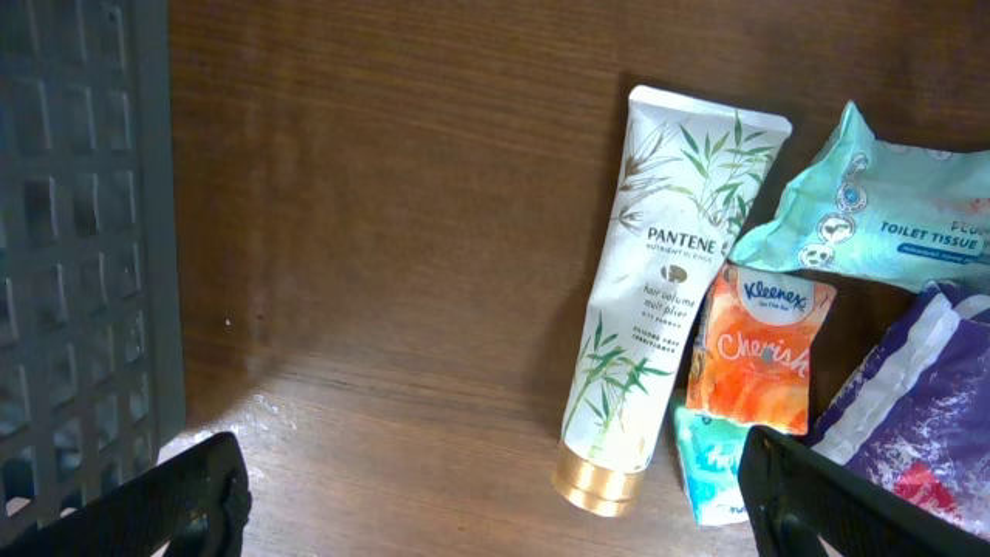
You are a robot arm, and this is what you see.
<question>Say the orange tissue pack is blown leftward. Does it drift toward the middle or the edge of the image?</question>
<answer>the middle</answer>
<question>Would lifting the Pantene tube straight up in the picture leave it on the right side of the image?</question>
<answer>yes</answer>
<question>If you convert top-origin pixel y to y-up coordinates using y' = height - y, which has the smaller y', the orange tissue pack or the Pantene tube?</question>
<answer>the orange tissue pack</answer>
